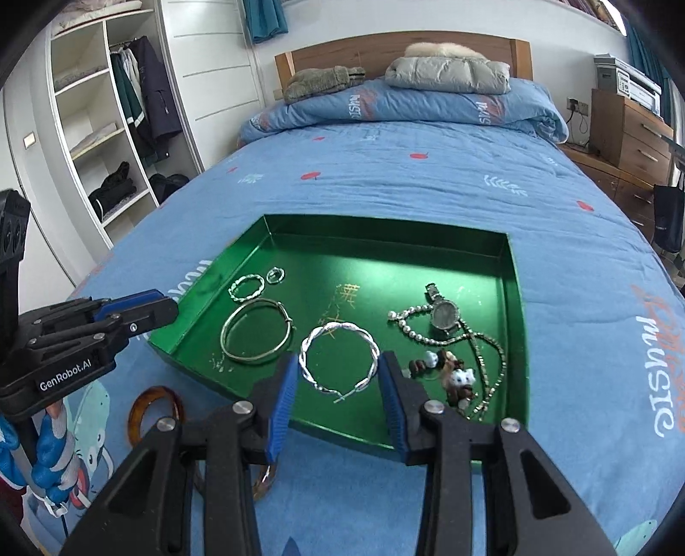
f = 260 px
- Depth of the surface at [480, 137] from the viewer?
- 662 mm
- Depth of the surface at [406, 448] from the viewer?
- 66 mm
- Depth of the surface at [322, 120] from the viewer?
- 1036 mm
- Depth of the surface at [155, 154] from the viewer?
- 1032 mm
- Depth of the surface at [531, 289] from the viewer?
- 210 mm
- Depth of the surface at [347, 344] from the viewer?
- 203 mm
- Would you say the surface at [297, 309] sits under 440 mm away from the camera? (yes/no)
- yes
